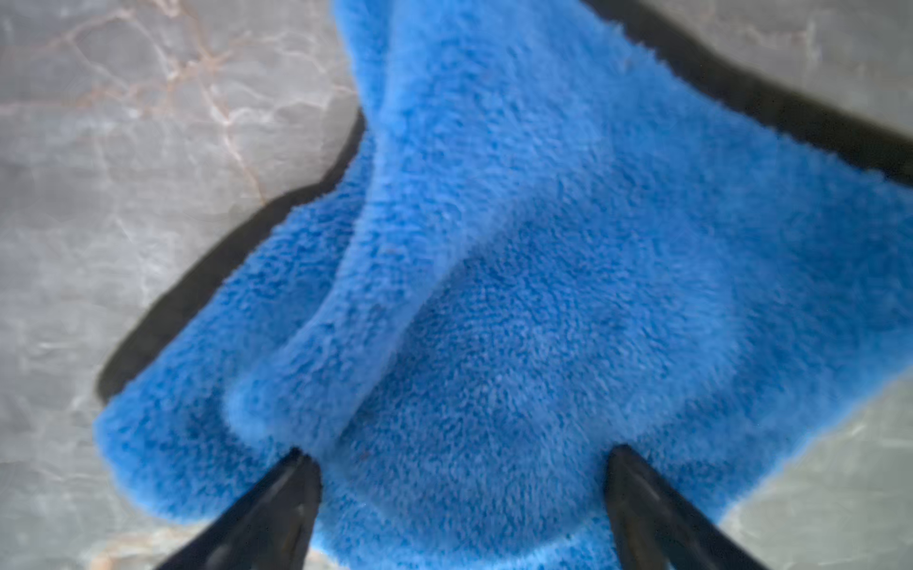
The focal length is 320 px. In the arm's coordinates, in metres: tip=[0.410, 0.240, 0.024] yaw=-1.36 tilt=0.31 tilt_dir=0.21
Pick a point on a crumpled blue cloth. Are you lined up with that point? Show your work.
Crumpled blue cloth: at (543, 247)
Where the gripper would land: (472, 466)
Gap right in the picture: about 0.018 m
Gap up in the picture: about 0.060 m
Picture right, in the arm's axes = (cos(yaw), sin(yaw)) = (cos(-1.36), sin(-1.36)) = (0.209, -0.978)
Picture up, in the arm's axes = (-sin(yaw), cos(yaw)) = (0.978, 0.209)
Move = gap right * picture right + gap up * picture up = 0.018 * (0.209, -0.978) + 0.060 * (0.978, 0.209) = (0.062, -0.005) m
Target = tip + move = (0.410, 0.240) + (0.062, -0.005) = (0.472, 0.235) m
Distance to move = sqrt(0.062^2 + (-0.005)^2) = 0.062 m
Lined up (within 0.02 m)? 0.062 >= 0.02, so no
